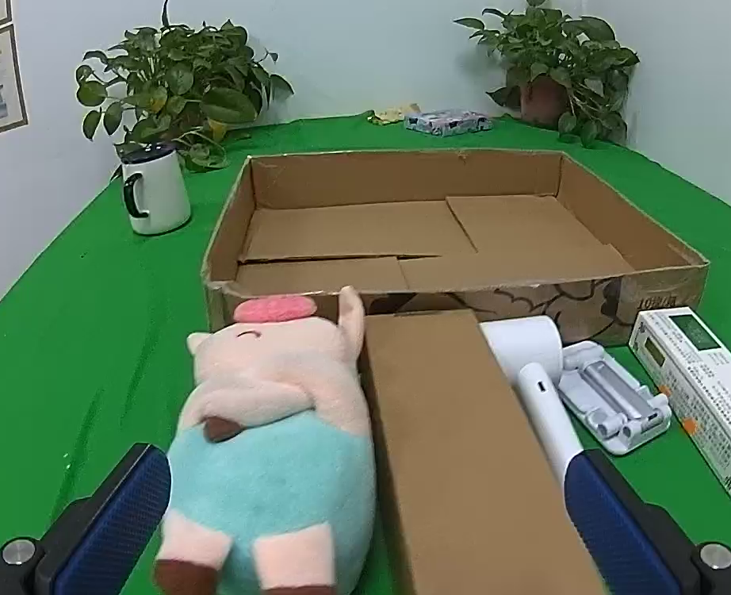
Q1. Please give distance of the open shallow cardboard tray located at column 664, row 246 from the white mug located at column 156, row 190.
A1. 59.8 cm

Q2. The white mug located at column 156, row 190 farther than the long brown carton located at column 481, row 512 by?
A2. 38.4 cm

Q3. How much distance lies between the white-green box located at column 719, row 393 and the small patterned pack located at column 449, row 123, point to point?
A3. 88.5 cm

